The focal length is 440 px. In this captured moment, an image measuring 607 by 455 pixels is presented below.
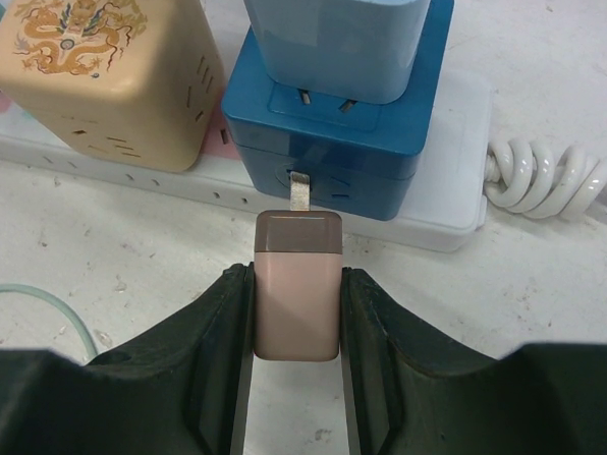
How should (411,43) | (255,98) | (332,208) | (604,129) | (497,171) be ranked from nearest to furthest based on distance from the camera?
(411,43) < (255,98) < (332,208) < (497,171) < (604,129)

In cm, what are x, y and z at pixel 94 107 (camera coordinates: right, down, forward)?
(-6.4, -3.7, 13.5)

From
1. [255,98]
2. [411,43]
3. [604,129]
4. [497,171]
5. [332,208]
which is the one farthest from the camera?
[604,129]

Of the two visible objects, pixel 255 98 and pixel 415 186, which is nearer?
pixel 255 98

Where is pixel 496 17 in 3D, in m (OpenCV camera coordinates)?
(0.106, -0.115, 0.238)

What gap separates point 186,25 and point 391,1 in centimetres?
8.3

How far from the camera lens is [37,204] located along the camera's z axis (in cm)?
21.6

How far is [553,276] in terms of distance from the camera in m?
0.192

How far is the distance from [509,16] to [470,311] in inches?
6.48

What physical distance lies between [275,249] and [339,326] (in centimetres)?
3.0

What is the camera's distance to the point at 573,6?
0.781 feet

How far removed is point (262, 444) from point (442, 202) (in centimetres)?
12.0

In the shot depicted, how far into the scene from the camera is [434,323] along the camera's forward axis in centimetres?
18.9

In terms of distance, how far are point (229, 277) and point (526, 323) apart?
13.2 centimetres

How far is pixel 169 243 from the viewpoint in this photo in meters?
0.206

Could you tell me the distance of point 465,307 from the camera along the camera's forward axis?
0.190 meters

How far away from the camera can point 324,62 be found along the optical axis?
111 millimetres

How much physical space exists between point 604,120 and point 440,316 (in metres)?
0.131

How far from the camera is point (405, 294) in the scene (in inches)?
7.60

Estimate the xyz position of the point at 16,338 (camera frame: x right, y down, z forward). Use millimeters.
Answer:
(-127, 49, 196)

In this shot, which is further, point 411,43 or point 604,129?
point 604,129

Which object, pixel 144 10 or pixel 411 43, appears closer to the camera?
pixel 411 43

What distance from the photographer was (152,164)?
172 millimetres
